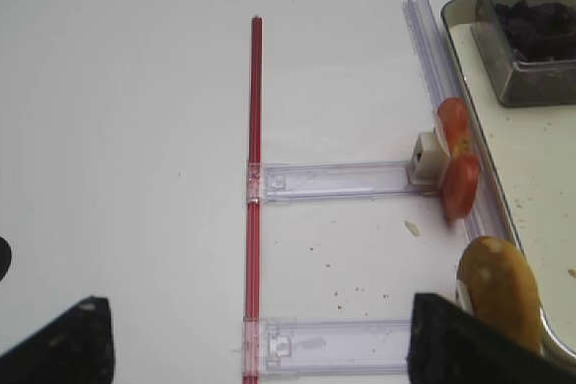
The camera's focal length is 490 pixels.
> Before grasping the tomato slice @ (459, 185), does the gripper need to go left? (Y/N)
N
> Determine if the end effector, advanced 0.35 m along its pointing direction, would still be short of the tomato slice @ (459, 185). (Y/N)
N
